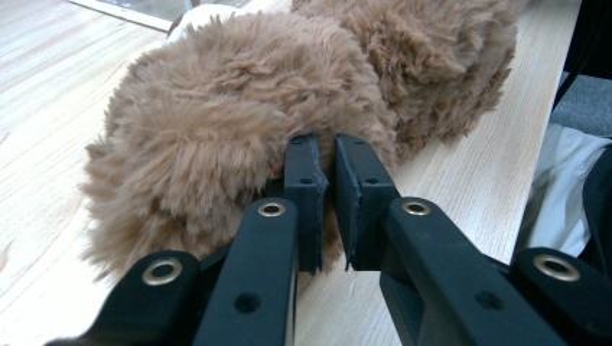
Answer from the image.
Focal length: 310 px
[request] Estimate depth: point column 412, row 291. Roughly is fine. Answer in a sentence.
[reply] It's roughly 7 cm from the lens.
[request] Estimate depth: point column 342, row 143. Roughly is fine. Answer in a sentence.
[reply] It's roughly 10 cm from the lens.
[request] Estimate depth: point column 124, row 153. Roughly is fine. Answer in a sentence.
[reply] It's roughly 9 cm from the lens.
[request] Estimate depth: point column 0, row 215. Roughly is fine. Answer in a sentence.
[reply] It's roughly 20 cm from the lens.
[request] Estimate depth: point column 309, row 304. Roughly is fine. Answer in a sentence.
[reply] It's roughly 17 cm from the lens.
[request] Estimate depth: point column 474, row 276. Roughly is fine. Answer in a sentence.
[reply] It's roughly 6 cm from the lens.
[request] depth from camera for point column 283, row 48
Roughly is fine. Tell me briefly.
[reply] 11 cm, roughly.
